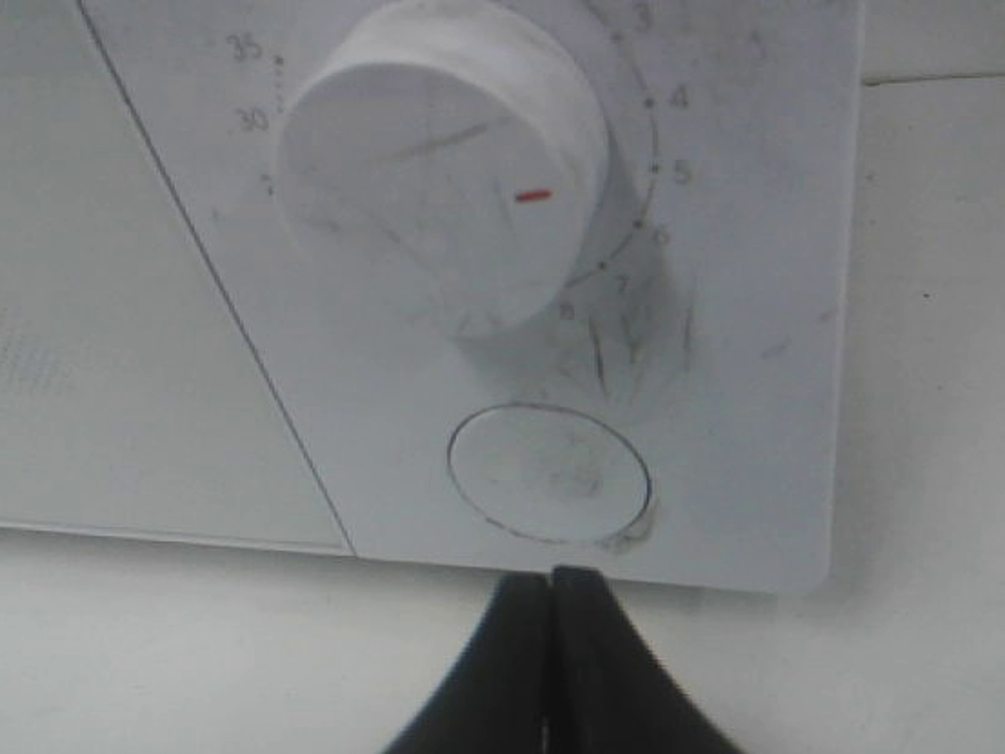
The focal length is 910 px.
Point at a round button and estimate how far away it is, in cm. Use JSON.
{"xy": [549, 476], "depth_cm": 15.9}
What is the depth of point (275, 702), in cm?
18.9
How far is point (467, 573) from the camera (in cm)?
20.6
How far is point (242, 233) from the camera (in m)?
0.137
